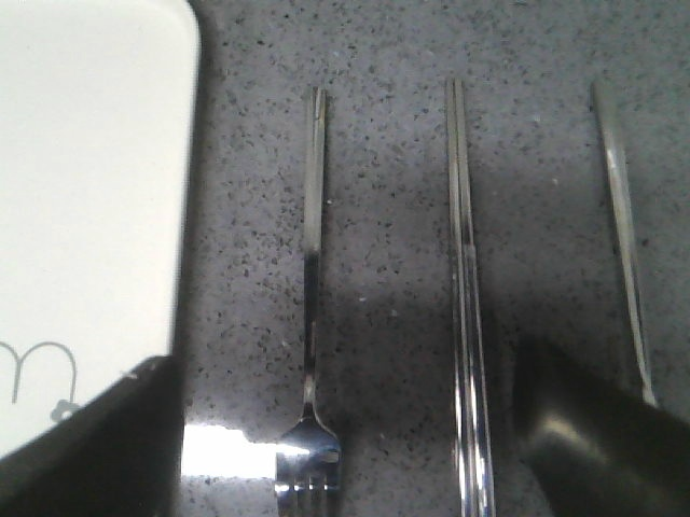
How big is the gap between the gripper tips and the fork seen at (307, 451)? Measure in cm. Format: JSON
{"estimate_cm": 9.4}

